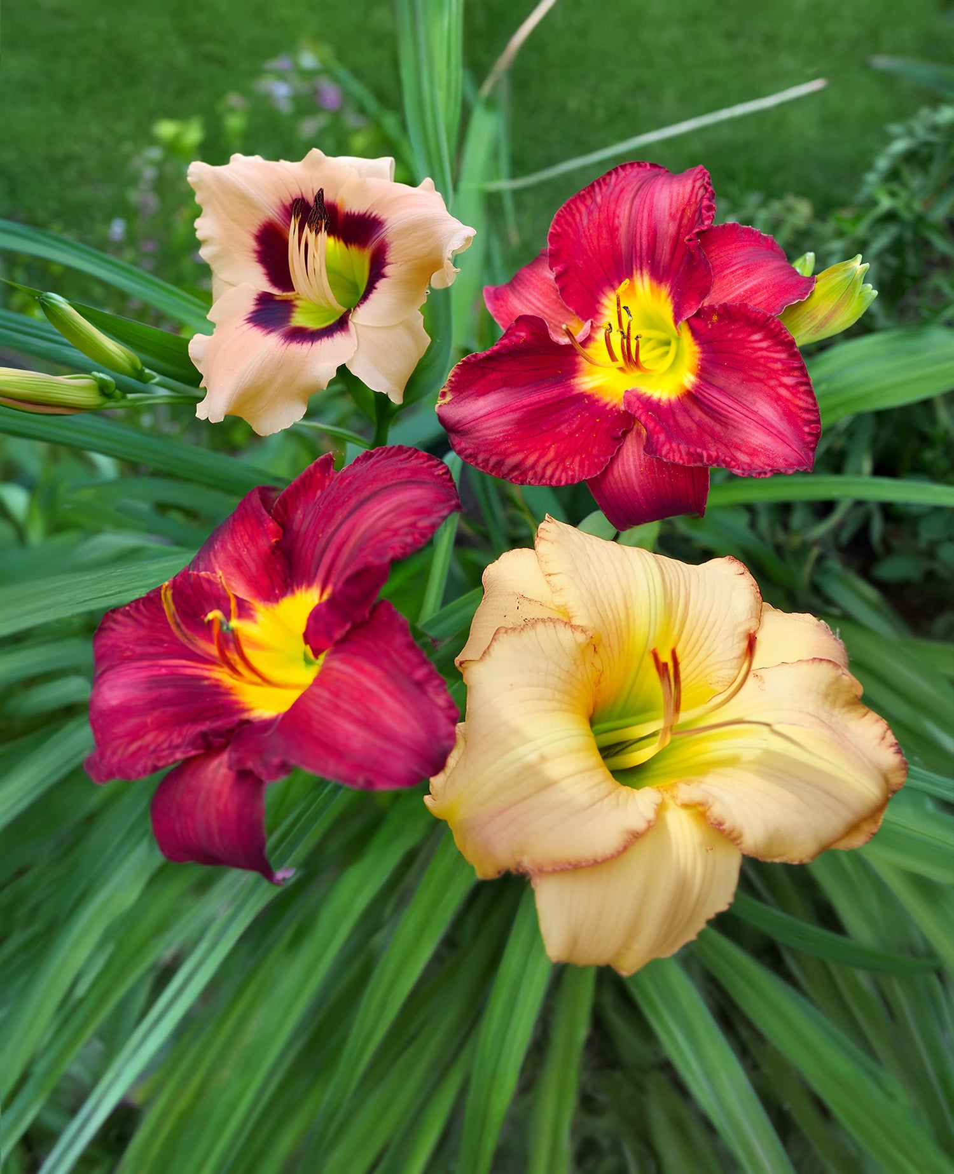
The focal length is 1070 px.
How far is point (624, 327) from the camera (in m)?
0.379
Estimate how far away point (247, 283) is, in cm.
37.9
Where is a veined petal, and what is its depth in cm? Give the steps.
Pixel: (785, 763)
Opposite edges: (642, 777), (900, 752)
Apparent size = √((900 − 642)² + (777 − 752)²) = 259 px
Physical size ≈ 7.6 cm
Distance = focal length × physical size / apparent size = 1070 × 7.6 / 259 = 31.4 cm
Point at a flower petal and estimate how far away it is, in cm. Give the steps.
Pixel: (535, 759)
Opposite edges: (526, 624), (542, 869)
Apparent size = √((542 − 526)² + (869 − 624)²) = 246 px
Physical size ≈ 6.9 cm
Distance = focal length × physical size / apparent size = 1070 × 6.9 / 246 = 30.0 cm
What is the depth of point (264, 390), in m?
0.356
